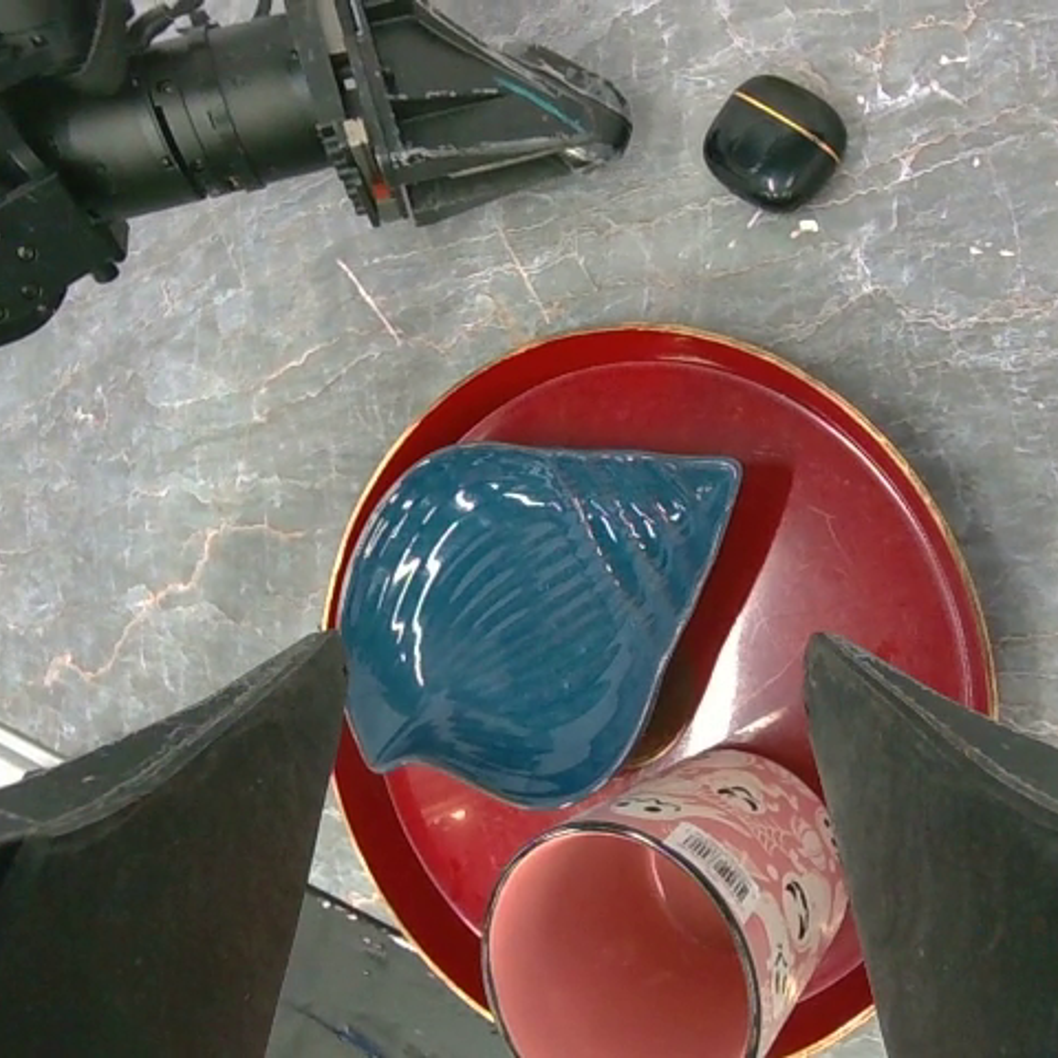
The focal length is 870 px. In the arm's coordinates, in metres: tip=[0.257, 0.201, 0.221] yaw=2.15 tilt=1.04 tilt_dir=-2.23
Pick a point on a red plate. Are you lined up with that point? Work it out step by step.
Red plate: pixel (840, 545)
Where the gripper would land if it went straight down: (844, 624)
Offset right in the picture ≈ 0.001 m
Offset up in the picture ≈ 0.029 m
Picture right, in the arm's axes = (cos(yaw), sin(yaw)) = (cos(2.15), sin(2.15)) = (-0.547, 0.837)
Picture up, in the arm's axes = (-sin(yaw), cos(yaw)) = (-0.837, -0.547)
Move = offset right × picture right + offset up × picture up = 0.001 × (-0.547, 0.837) + 0.029 × (-0.837, -0.547) = (-0.025, -0.015) m
Target = tip + move = (0.257, 0.201) + (-0.025, -0.015) = (0.232, 0.186) m
Length of the move = √((-0.025)² + (-0.015)²) = 0.029 m
Lined up (within 0.02 m)? 0.029 ≥ 0.02, so no
